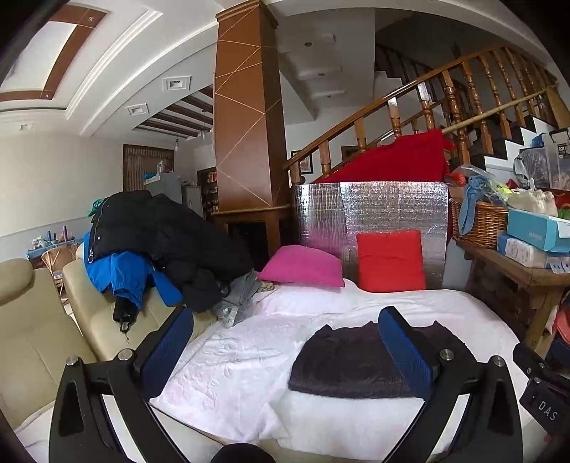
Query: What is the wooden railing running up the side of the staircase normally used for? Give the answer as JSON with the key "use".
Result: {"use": "holding on to for support and preventing falls on the stairs"}
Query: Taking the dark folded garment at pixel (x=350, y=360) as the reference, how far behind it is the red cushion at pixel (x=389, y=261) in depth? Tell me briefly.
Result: Close to 58.3 centimetres.
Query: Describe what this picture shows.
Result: A cluttered, high-ceilinged living space with a white-covered sleeping area, cushions, piled clothes and a staircase, seen past black gripper fingers.
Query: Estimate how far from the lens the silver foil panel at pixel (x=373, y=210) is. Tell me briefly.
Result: Depth: 128.0 centimetres.
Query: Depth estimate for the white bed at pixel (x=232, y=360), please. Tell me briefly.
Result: About 69.8 centimetres.
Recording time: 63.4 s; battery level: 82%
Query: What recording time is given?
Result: The recording time given is 63.4 s.
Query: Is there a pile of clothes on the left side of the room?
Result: Yes, there is.
